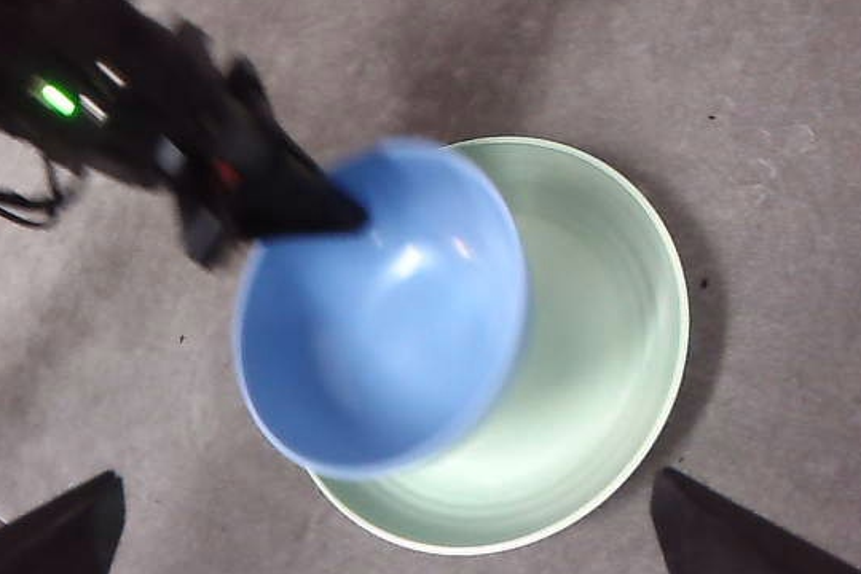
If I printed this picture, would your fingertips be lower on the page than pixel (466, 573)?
no
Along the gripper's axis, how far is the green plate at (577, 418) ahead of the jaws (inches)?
6.9 inches
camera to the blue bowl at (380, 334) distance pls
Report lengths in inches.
13.7 inches
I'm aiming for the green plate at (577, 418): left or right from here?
right
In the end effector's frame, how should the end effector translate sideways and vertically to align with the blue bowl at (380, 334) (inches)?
left: 0.2 inches, down: 2.3 inches
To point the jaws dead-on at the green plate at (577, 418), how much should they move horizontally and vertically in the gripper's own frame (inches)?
right: 3.3 inches, down: 3.3 inches
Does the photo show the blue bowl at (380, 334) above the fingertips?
yes
